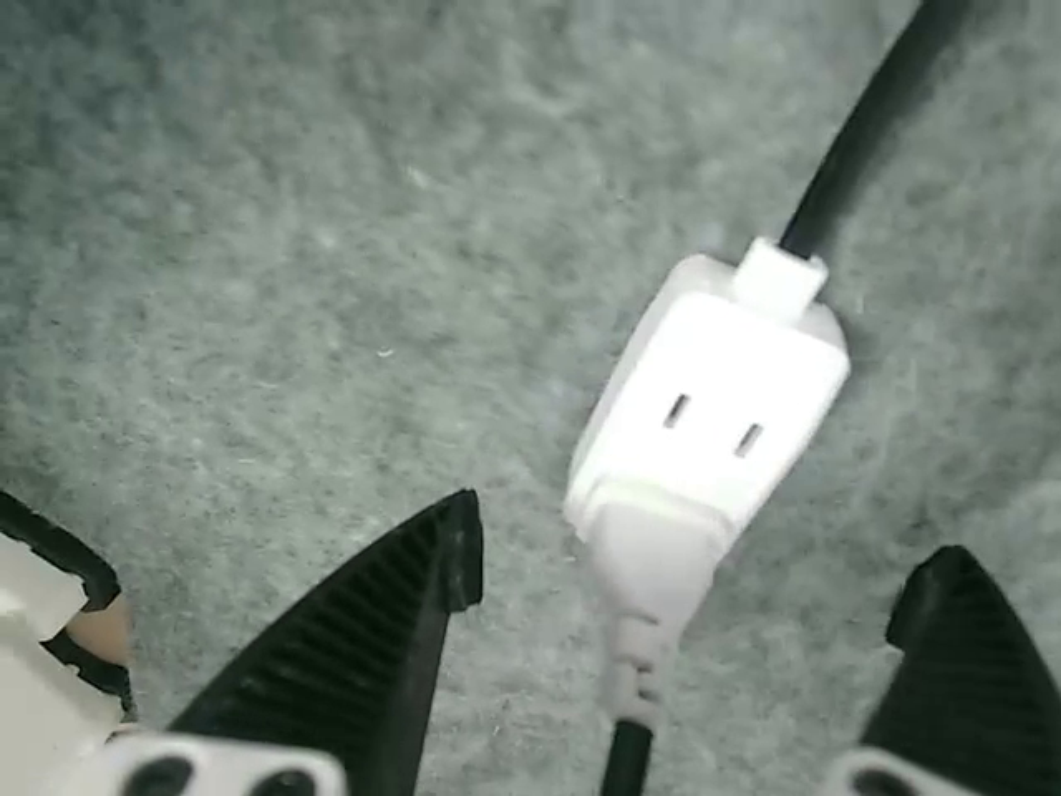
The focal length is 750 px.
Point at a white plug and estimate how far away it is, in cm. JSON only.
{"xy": [731, 372], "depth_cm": 10.9}
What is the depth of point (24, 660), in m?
0.183
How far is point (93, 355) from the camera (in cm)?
16.1
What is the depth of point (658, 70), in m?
0.108
